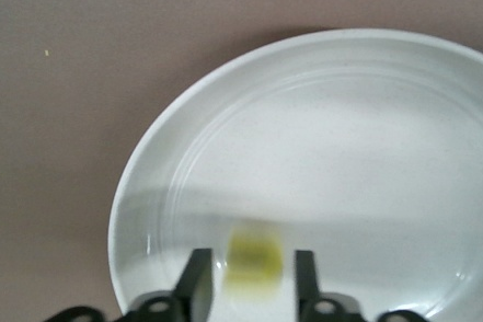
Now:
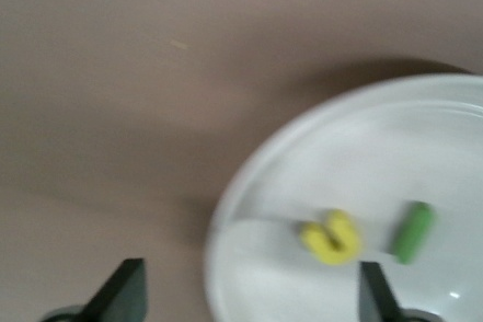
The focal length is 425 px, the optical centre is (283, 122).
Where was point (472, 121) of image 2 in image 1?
[368, 86]
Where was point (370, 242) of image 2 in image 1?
[294, 239]
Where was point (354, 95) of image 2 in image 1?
[211, 75]
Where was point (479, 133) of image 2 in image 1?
[380, 99]
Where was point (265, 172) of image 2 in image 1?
[150, 176]
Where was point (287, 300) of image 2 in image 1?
[220, 315]
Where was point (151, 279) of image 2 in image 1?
hidden
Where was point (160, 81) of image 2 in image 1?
[35, 96]
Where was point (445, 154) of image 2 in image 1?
[350, 129]
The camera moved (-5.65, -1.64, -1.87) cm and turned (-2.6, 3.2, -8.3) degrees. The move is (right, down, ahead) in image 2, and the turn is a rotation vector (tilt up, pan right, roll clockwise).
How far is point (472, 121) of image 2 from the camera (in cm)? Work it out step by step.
Match in image 1: (368, 86)
Lens distortion: small
Corrected for the turn = (368, 86) rotated by (2.6, -3.2, 8.3) degrees = (350, 78)
Parallax in x = 350 - 472 = -122 px
Pixels from centre = 350 - 283 = 67 px
Depth = (focal length * move right - pixels from centre * move ahead) / parallax = (425 * (-5.65) - 67 * (-1.87)) / (-122) = (-2401.25 - (-125.29)) / (-122) = -2275.96 / (-122) = 18.7 cm
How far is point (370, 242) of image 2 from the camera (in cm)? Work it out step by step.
Match in image 1: (294, 239)
Lens distortion: small
Corrected for the turn = (294, 239) rotated by (2.6, -3.2, 8.3) degrees = (255, 217)
Parallax in x = 255 - 370 = -115 px
Pixels from centre = 255 - 283 = -28 px
Depth = (focal length * move right - pixels from centre * move ahead) / parallax = (425 * (-5.65) - (-28) * (-1.87)) / (-115) = (-2401.25 - 52.36) / (-115) = -2453.61 / (-115) = 21.3 cm
